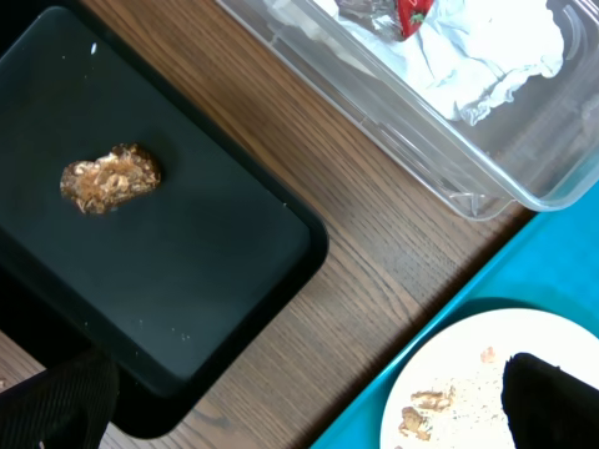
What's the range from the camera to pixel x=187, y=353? about 11.7 in
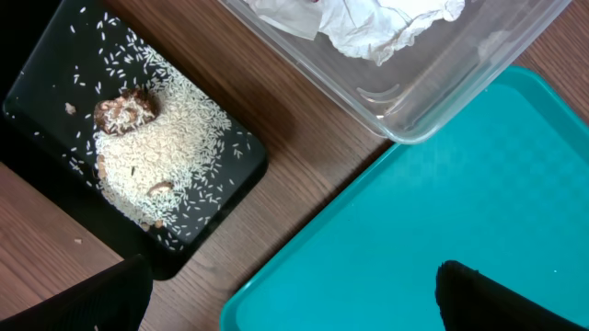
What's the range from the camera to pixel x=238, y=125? about 11.9 in
